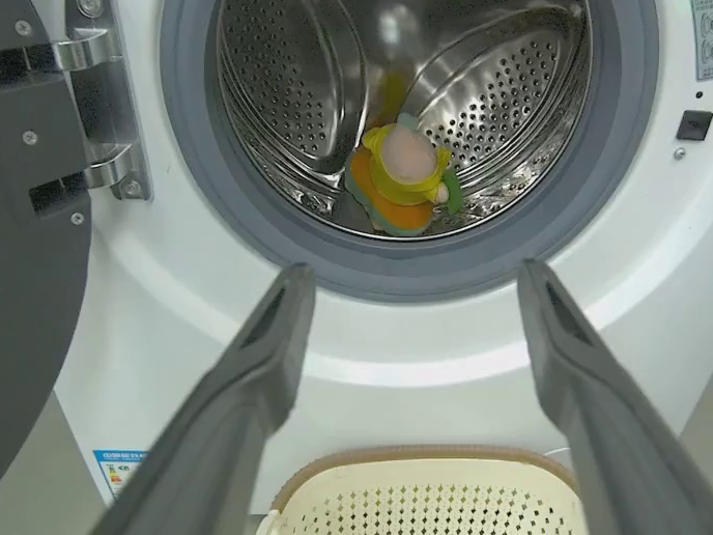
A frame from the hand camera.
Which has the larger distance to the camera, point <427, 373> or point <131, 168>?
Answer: point <427, 373>
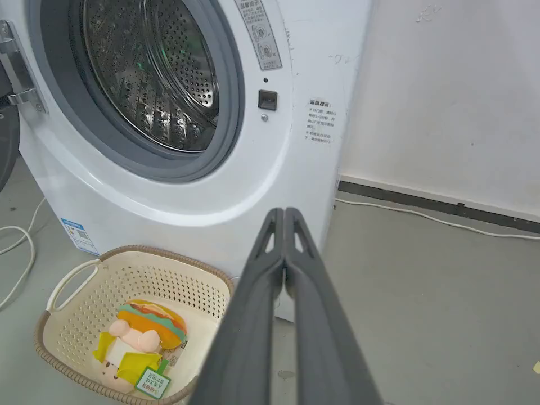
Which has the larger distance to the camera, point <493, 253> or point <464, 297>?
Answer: point <493, 253>
